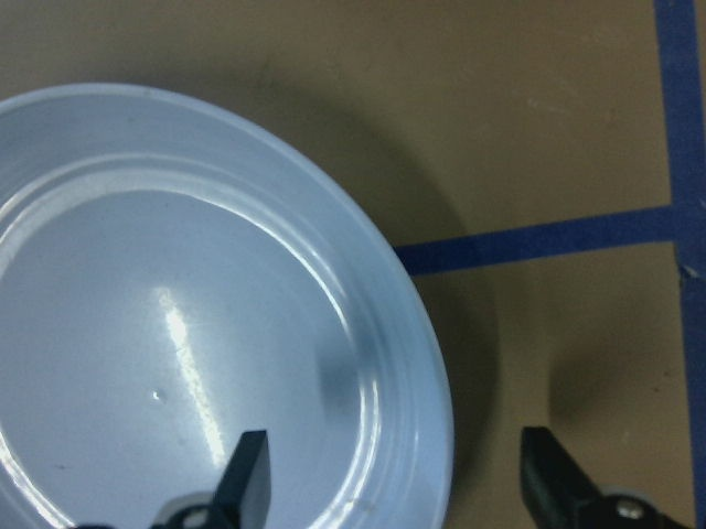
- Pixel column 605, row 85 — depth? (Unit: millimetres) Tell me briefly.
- About 143 millimeters.
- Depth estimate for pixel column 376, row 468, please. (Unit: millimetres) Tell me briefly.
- Estimated at 165 millimeters.
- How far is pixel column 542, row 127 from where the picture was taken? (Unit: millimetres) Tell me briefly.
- Maybe 148 millimeters.
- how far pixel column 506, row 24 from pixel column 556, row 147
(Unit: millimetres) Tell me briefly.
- Roughly 37 millimeters.
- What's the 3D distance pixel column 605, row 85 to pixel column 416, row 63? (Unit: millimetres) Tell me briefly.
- 53 millimeters
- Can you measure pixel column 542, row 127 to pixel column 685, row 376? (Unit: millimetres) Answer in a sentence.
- It comes to 86 millimeters.
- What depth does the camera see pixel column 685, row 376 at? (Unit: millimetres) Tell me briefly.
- About 153 millimeters.
